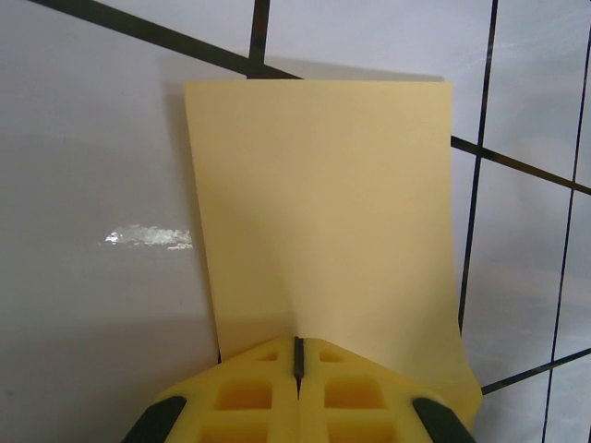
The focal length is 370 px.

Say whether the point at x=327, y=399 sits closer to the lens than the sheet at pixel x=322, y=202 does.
Yes.
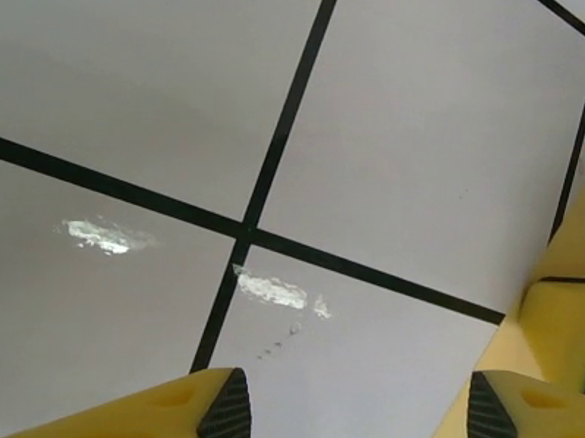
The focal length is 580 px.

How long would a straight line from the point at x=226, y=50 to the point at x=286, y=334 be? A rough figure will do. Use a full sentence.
As the crow flies, the point at x=226, y=50 to the point at x=286, y=334 is 69 millimetres.
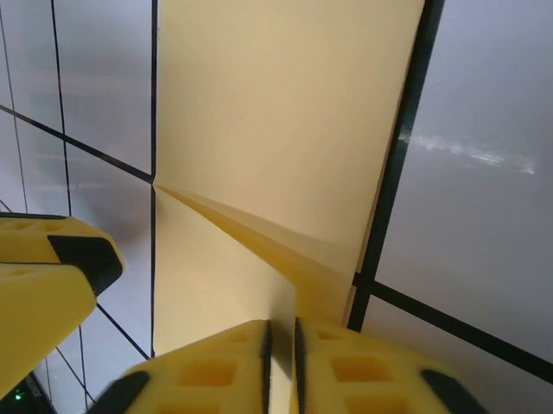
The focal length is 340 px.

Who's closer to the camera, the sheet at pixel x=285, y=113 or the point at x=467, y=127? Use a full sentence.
From the camera's viewpoint, the closer of the sheet at pixel x=285, y=113 and the point at x=467, y=127 is the point at x=467, y=127.
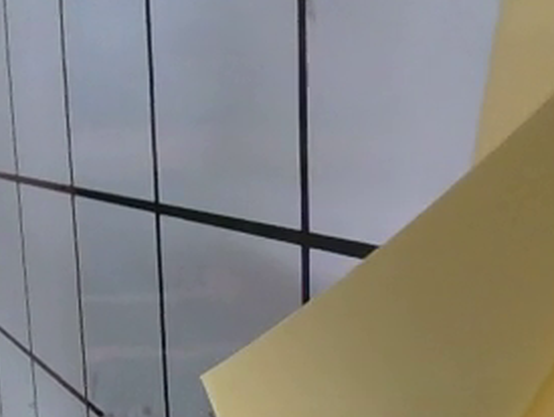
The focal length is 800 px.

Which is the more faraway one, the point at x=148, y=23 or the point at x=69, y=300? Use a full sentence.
Given the point at x=148, y=23 and the point at x=69, y=300, the farther one from the lens is the point at x=69, y=300.
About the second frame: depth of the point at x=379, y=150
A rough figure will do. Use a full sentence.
Measured from the camera, the point at x=379, y=150 is 151 millimetres away.
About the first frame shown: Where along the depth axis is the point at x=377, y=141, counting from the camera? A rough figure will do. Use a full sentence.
The distance between the lens and the point at x=377, y=141 is 106 millimetres.
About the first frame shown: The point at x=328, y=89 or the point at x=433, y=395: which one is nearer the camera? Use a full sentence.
In the comparison between the point at x=328, y=89 and the point at x=433, y=395, the closer to the camera is the point at x=433, y=395.
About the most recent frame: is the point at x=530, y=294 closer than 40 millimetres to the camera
No.
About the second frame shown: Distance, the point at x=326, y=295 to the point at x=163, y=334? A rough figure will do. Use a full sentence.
The 3D distance between the point at x=326, y=295 and the point at x=163, y=334 comes to 40 millimetres.
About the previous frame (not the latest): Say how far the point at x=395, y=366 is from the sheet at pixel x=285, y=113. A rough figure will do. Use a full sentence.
From the point at x=395, y=366 to the sheet at pixel x=285, y=113 it is 66 millimetres.
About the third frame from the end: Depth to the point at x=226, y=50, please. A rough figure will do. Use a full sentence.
The camera sees the point at x=226, y=50 at a depth of 132 millimetres.
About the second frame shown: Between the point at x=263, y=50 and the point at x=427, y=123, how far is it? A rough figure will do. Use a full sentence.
In the real scene, the point at x=427, y=123 and the point at x=263, y=50 are separated by 51 millimetres, point to point.
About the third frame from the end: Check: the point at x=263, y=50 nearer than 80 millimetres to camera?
No.
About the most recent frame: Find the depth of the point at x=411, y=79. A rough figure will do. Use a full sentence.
The point at x=411, y=79 appears at a camera distance of 168 millimetres.
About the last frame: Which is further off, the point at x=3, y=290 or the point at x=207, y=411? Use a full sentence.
Measured from the camera, the farther of the point at x=3, y=290 and the point at x=207, y=411 is the point at x=3, y=290.
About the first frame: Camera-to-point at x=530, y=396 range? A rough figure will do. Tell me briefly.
The point at x=530, y=396 is at a depth of 187 millimetres.
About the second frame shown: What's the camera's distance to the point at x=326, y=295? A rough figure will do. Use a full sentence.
The range from the camera to the point at x=326, y=295 is 148 millimetres.
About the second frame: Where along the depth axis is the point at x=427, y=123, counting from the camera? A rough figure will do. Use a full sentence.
Looking through the camera, the point at x=427, y=123 is about 157 millimetres away.
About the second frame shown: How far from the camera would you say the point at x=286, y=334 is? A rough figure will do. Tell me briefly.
The point at x=286, y=334 sits 144 millimetres from the camera.
